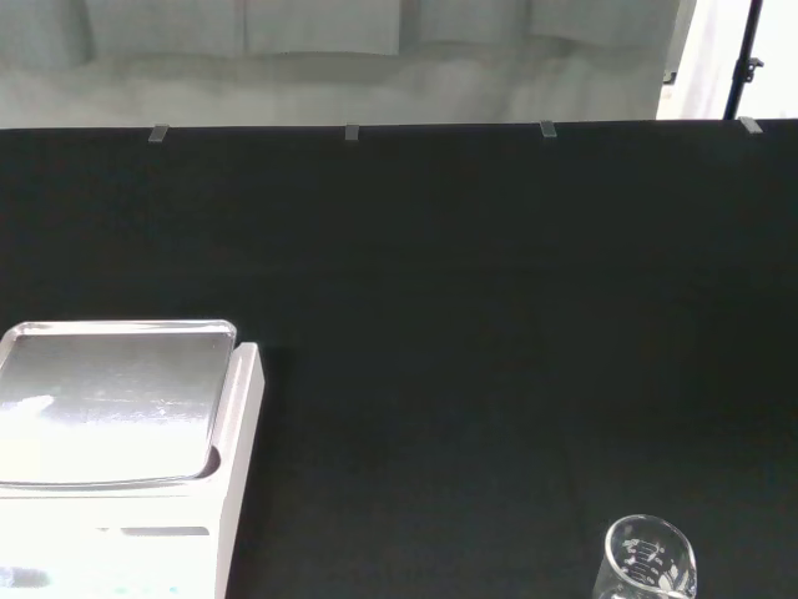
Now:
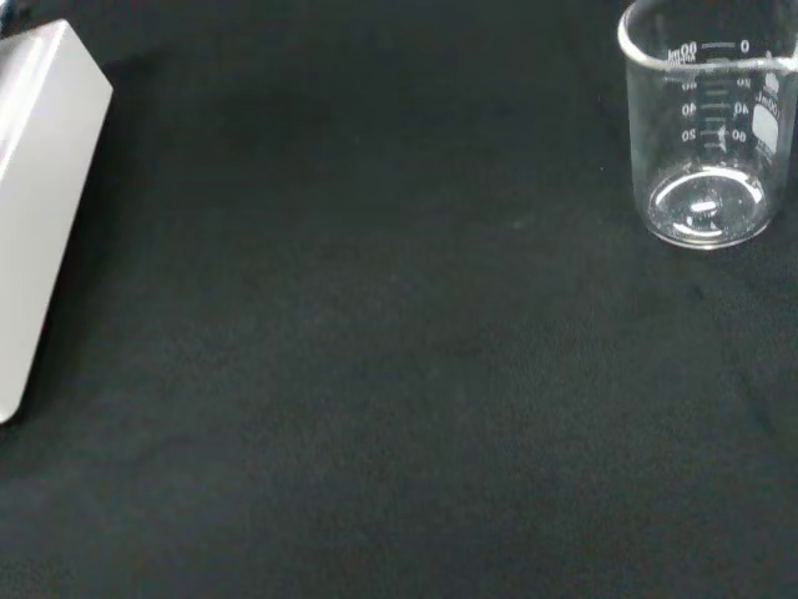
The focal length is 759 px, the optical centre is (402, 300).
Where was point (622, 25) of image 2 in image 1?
[609, 537]
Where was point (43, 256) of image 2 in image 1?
[233, 528]
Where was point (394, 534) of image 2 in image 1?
out of view
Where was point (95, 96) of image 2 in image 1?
[259, 395]
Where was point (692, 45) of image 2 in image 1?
[636, 540]
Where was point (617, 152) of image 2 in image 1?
[584, 557]
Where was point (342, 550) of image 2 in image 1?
out of view
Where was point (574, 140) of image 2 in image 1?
[560, 538]
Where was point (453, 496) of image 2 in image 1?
out of view
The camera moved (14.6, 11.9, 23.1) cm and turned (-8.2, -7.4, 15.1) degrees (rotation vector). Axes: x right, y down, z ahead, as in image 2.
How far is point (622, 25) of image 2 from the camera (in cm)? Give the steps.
Match in image 1: (609, 537)
Lens distortion: small
With the camera's turn undone = (609, 537) rotated by (8.2, 7.4, -15.1) degrees = (753, 356)
Parallax in y = 356 - 25 = 331 px
Pixels from centre = 356 - 300 = 56 px
Depth = (focal length * move down - pixels from centre * move ahead) / parallax = (759 * 11.9 - 56 * 23.1) / 331 = (9032.1 - 1293.6) / 331 = 7738.5 / 331 = 23.4 cm
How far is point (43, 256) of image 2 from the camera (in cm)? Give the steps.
Match in image 1: (233, 528)
Lens distortion: small
With the camera's turn undone = (233, 528) rotated by (8.2, 7.4, -15.1) degrees = (384, 434)
Parallax in x = 384 - 43 = 341 px
Pixels from centre = 384 - 402 = -18 px
Depth = (focal length * move right - pixels from centre * move ahead) / parallax = (759 * 14.6 - (-18) * 23.1) / 341 = (11081.4 - (-415.8)) / 341 = 11497.2 / 341 = 33.7 cm
